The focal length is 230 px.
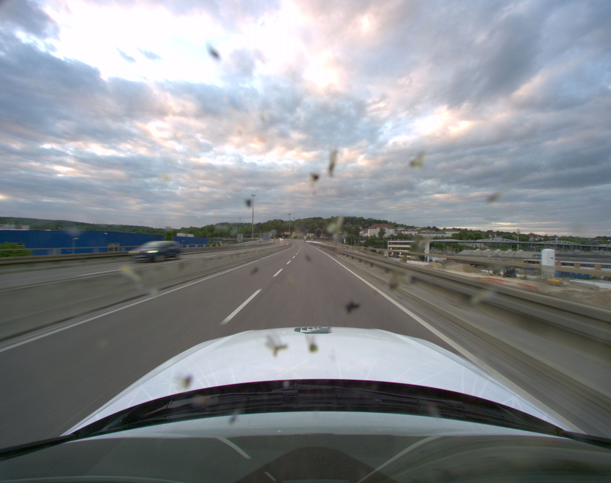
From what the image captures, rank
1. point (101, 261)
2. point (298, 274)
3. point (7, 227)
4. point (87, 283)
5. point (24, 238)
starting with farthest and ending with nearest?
1. point (7, 227)
2. point (24, 238)
3. point (101, 261)
4. point (298, 274)
5. point (87, 283)

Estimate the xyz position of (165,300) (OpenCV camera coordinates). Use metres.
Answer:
(-3.91, 1.62, 6.20)

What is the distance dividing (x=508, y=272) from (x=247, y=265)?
88.9 metres

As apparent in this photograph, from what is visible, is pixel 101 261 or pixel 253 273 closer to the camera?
pixel 253 273

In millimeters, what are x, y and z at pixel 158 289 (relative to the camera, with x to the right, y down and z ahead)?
(-4965, 1587, 7476)

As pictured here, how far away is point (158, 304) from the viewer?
5.79 m

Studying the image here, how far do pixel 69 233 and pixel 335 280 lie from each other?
75880mm

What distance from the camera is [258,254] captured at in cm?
2525

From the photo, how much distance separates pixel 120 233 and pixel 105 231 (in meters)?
5.54

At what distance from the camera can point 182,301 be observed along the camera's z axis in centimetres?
610

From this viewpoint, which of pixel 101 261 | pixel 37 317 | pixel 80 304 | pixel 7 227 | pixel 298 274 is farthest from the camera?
pixel 7 227

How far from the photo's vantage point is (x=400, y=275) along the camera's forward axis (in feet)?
27.0

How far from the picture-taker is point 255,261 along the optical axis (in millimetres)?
18653

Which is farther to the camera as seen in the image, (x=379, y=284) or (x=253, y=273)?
(x=253, y=273)

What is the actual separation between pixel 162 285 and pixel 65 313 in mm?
3104

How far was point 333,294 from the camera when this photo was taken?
661 centimetres

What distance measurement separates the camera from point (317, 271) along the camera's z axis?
39.5 feet

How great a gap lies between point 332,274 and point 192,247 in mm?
25495

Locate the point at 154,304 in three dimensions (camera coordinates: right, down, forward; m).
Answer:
(-3.95, 1.62, 5.80)

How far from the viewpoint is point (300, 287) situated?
7796 mm

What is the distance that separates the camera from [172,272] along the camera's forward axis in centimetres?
942

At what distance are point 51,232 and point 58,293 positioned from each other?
75.7 metres

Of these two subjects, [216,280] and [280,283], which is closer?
[280,283]
